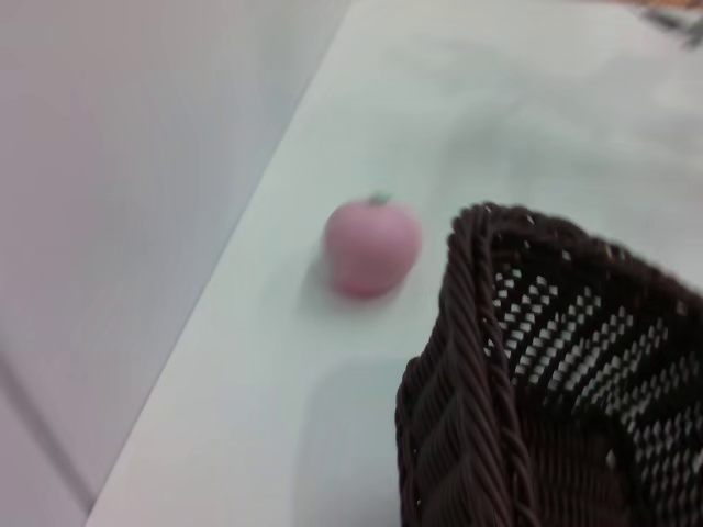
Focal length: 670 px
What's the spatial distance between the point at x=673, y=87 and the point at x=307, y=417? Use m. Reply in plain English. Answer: A straight line from the point at x=673, y=87 to the point at x=307, y=417 would be 0.490 meters long.
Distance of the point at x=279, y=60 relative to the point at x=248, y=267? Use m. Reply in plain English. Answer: The direct distance between the point at x=248, y=267 and the point at x=279, y=60 works out to 0.178 meters.
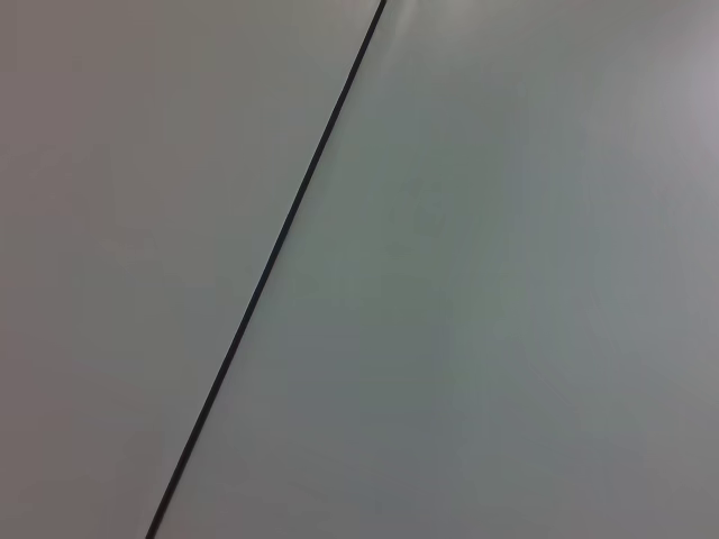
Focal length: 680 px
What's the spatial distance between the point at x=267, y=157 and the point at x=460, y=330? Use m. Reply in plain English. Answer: A straight line from the point at x=267, y=157 to the point at x=460, y=330 would be 0.151 meters long.
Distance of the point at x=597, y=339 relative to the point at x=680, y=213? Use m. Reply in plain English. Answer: The direct distance between the point at x=680, y=213 and the point at x=597, y=339 works out to 0.120 meters.
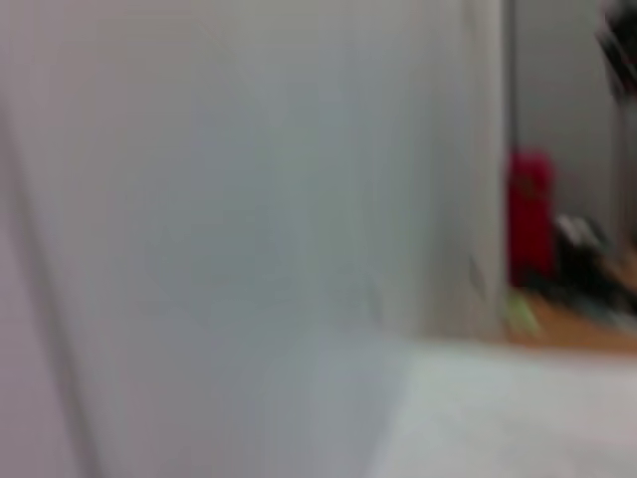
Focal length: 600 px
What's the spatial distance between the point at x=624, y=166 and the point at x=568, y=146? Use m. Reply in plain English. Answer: A straight line from the point at x=624, y=166 to the point at x=568, y=146 would be 0.147 meters long.
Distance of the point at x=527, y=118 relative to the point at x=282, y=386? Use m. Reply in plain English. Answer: The direct distance between the point at x=282, y=386 and the point at x=527, y=118 works out to 1.414 meters.
